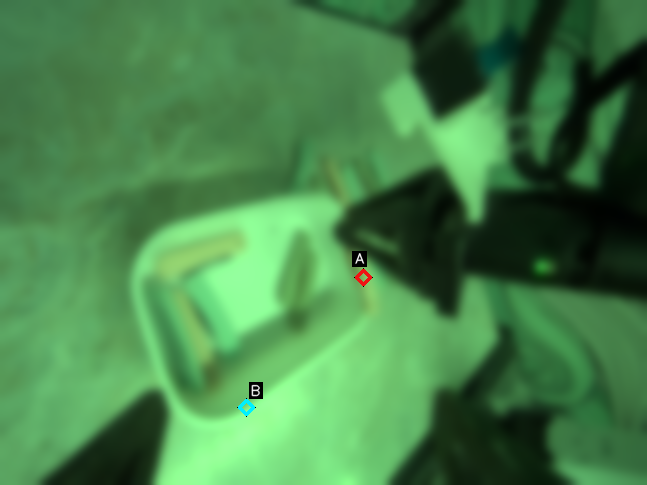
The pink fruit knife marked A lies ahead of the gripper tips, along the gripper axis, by nine inches.
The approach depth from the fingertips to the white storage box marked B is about three inches.
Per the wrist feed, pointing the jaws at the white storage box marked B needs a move down.
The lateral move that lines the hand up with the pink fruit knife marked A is three inches to the right.
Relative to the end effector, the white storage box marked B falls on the left.
